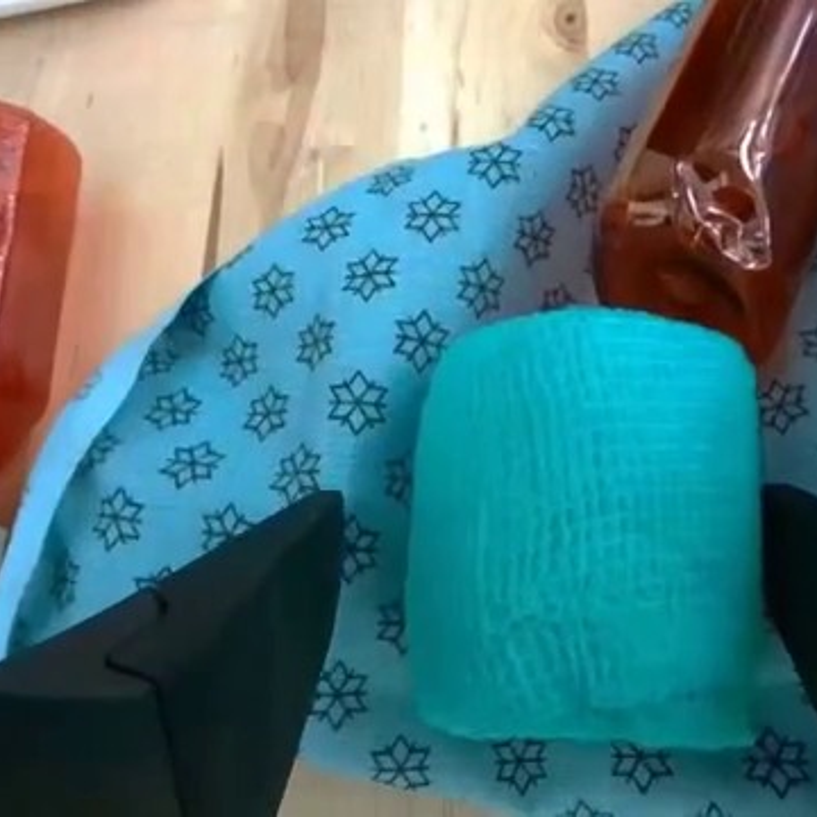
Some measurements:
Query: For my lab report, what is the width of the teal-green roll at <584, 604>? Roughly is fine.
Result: About 5 cm.
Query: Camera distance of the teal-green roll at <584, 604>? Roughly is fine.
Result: About 9 cm.
